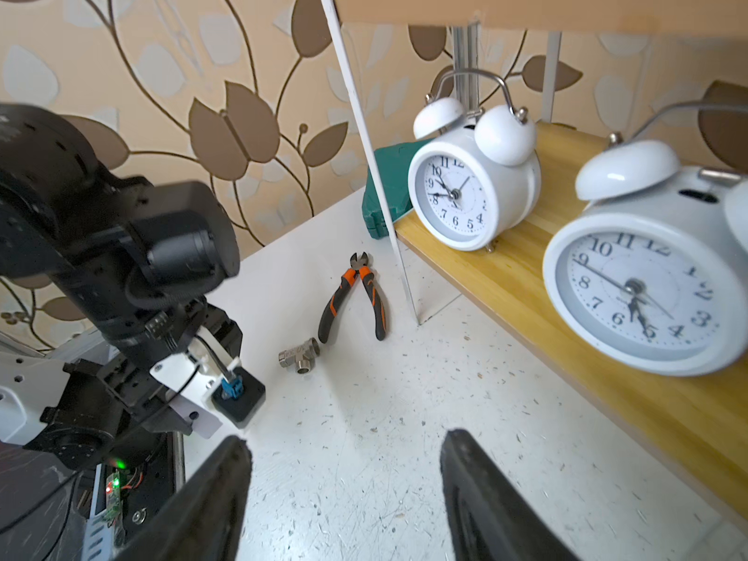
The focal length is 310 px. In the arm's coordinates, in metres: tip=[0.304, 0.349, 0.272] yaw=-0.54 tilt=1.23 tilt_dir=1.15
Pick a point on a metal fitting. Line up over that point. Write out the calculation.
Metal fitting: pixel (299, 355)
Spot straight below the gripper: (431, 542)
Gap right in the picture ≈ -0.135 m
Gap up in the picture ≈ 0.181 m
Picture right, in the arm's axes = (cos(yaw), sin(yaw)) = (cos(-0.54), sin(-0.54)) = (0.858, -0.514)
Picture up, in the arm's axes = (-sin(yaw), cos(yaw)) = (0.514, 0.858)
Move = gap right * picture right + gap up * picture up = -0.135 * (0.858, -0.514) + 0.181 * (0.514, 0.858) = (-0.023, 0.225) m
New position = tip + move = (0.304, 0.349) + (-0.023, 0.225) = (0.281, 0.574) m
Length of the move = sqrt((-0.023)^2 + 0.225^2) = 0.226 m
Already lined up (within 0.02 m)? 0.226 >= 0.02, so no
